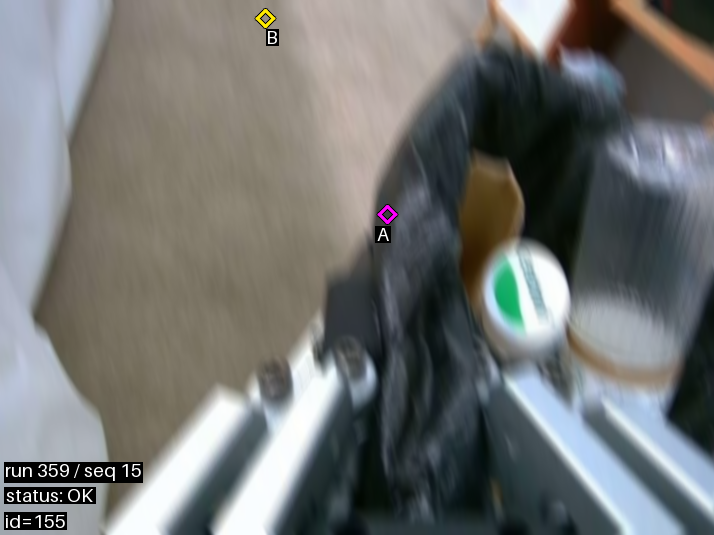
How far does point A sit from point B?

106 cm

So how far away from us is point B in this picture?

102 cm

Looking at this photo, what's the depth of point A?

12 cm

